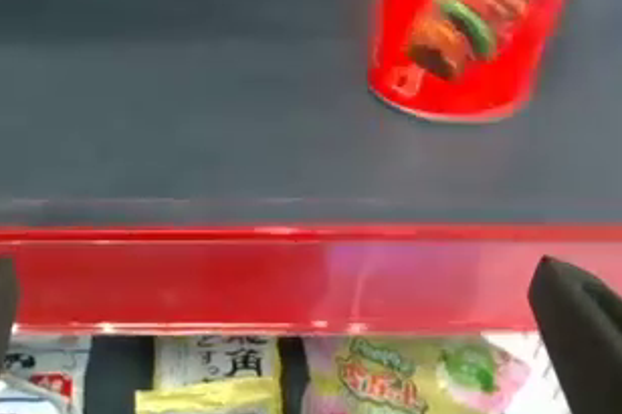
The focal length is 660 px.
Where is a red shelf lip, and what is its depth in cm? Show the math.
Pixel: (283, 279)
Edges: (216, 230), (217, 331)
Span in the image = √((217 - 216)² + (331 - 230)²) = 101 px
Physical span ≈ 4.0 cm
Distance from the camera = focal length · physical span / span in the image = 660 · 4.0 / 101 = 26.1 cm
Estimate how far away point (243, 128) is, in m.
0.275
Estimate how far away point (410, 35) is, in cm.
25.3
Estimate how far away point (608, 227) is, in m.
0.236
